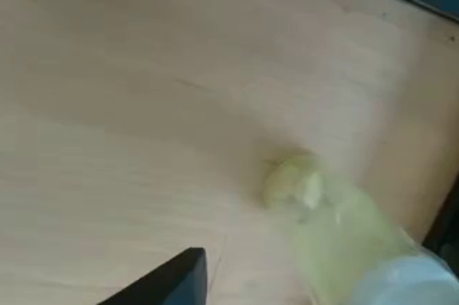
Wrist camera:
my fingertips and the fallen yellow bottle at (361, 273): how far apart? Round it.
Approximately 1 in
